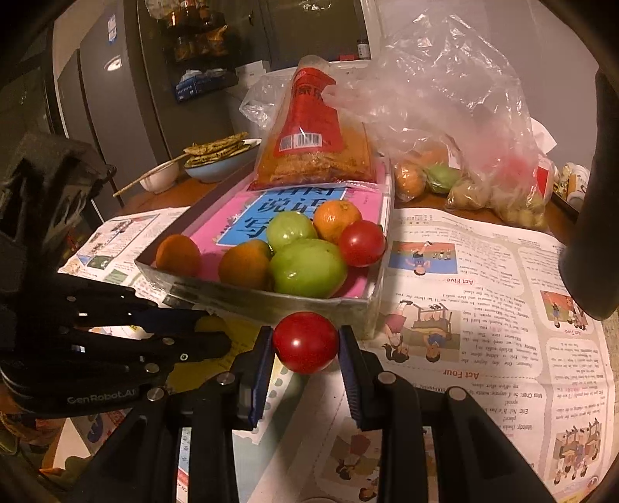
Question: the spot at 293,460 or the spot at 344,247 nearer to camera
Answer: The spot at 293,460.

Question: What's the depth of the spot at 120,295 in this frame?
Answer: 13.3 centimetres.

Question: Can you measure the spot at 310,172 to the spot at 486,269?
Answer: 23.6 centimetres.

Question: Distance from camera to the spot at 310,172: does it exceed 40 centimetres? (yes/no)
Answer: No.

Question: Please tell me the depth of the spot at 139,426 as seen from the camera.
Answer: 4.5 centimetres.

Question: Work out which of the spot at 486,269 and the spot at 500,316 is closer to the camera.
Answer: The spot at 500,316.

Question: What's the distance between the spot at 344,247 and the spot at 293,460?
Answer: 12.9 centimetres.

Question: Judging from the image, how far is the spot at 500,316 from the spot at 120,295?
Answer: 28.4 centimetres.

